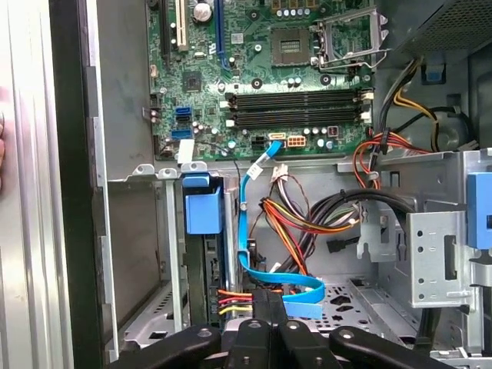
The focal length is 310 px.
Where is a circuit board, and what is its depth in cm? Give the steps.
Location: (238, 84)
Endpoints: (150, 80), (371, 80)
Size in the image = 371 - 150 = 221 px
Actual size: about 24.6 cm
Distance = focal length * actual size / size in the image = 310 * 24.6 / 221 = 34.5 cm
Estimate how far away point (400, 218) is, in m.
0.249
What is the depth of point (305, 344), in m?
0.097
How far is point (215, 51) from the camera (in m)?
0.338
